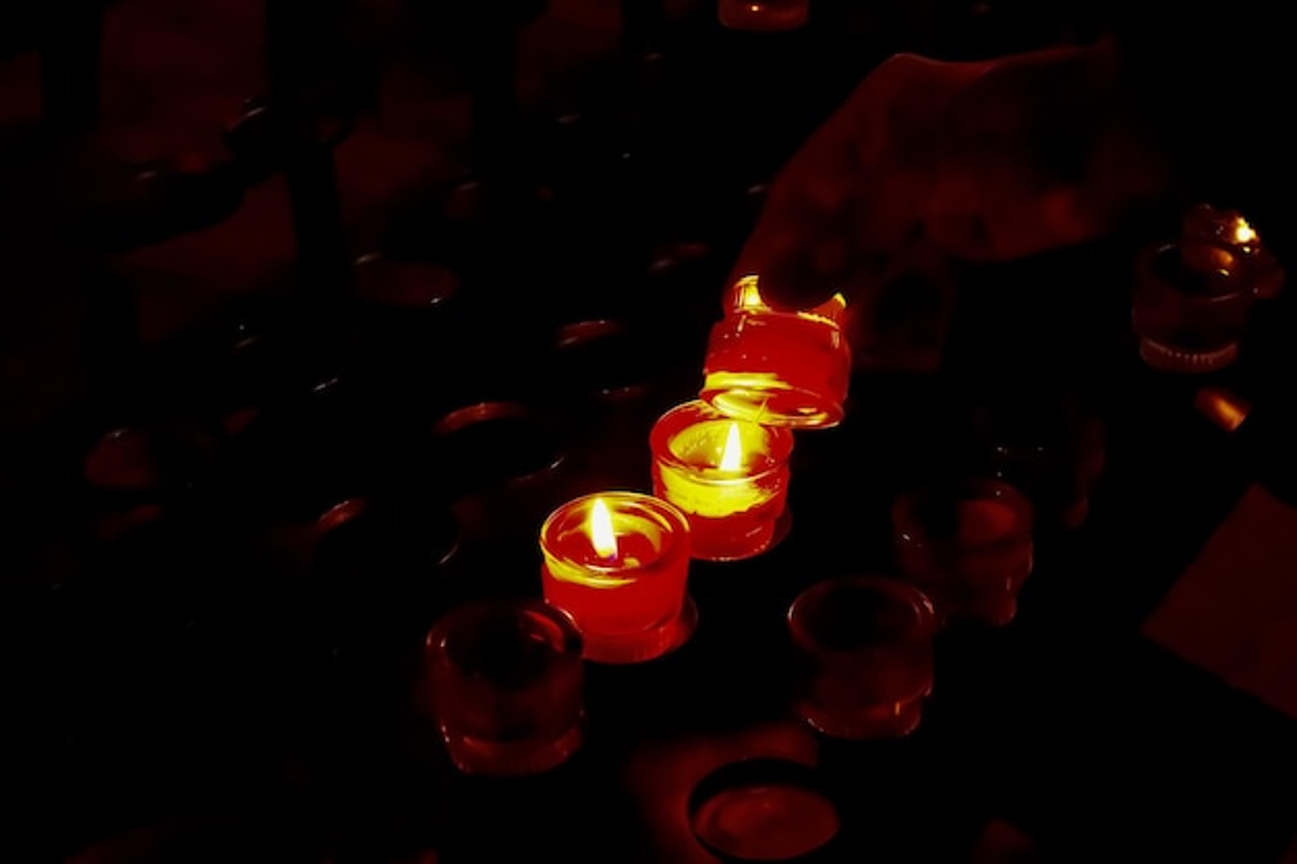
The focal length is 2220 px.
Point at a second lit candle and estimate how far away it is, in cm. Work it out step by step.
Pixel: (722, 479)
Edge pixels: (676, 407), (767, 548)
Apparent size = sqrt((767 - 676)^2 + (548 - 407)^2) = 168 px
Physical size: about 6.7 cm
Depth = focal length * physical size / apparent size = 2220 * 6.7 / 168 = 88.5 cm
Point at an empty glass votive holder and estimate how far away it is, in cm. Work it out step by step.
Pixel: (506, 686)
Edge pixels: (492, 599), (523, 773)
Apparent size = sqrt((523 - 492)^2 + (773 - 599)^2) = 177 px
Physical size: about 6.4 cm
Depth = focal length * physical size / apparent size = 2220 * 6.4 / 177 = 80.3 cm
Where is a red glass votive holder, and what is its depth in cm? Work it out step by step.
Pixel: (618, 572)
Edge pixels: (593, 496), (647, 659)
Apparent size = sqrt((647 - 593)^2 + (659 - 496)^2) = 172 px
Physical size: about 6.6 cm
Depth = focal length * physical size / apparent size = 2220 * 6.6 / 172 = 85.2 cm
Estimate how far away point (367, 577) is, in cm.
89.6
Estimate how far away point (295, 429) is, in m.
0.97
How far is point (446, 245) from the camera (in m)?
1.11
